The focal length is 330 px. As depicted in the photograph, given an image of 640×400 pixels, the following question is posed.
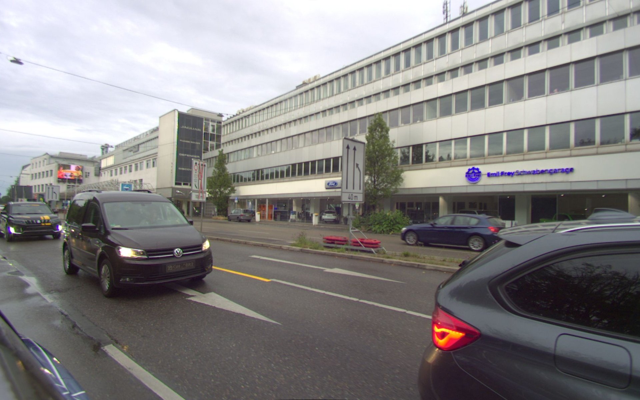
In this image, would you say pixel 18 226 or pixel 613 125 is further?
pixel 613 125

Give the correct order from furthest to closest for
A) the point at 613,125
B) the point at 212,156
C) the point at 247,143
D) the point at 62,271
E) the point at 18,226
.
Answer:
the point at 212,156 > the point at 247,143 > the point at 613,125 > the point at 18,226 > the point at 62,271

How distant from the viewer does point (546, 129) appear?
77.3ft

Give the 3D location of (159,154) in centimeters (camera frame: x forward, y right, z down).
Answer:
(6525, -3058, -850)

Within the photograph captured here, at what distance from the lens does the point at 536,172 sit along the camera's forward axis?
69.3ft

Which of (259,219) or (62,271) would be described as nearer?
(62,271)

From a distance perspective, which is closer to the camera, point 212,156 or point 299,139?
point 299,139

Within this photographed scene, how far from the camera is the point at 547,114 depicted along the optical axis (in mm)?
20814

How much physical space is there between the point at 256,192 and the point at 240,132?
58.6 ft

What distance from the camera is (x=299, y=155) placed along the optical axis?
4031cm

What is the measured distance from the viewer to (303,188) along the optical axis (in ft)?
129

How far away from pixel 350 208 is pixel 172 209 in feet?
108

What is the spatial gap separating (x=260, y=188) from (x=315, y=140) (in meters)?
10.6

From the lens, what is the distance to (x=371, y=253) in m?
9.77

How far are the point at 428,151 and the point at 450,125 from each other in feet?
13.3

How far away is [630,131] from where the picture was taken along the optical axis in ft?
70.8

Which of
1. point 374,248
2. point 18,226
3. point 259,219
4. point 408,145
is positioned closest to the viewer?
point 374,248

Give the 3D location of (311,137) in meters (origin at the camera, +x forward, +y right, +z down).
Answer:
(39.16, -0.43, -7.00)

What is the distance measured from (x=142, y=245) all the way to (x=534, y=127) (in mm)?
26527

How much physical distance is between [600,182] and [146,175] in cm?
7385

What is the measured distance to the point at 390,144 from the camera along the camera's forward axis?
27.5 m

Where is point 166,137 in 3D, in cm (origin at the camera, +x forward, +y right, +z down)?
(6294, -2811, -1124)

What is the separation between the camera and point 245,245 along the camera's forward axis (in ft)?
41.3
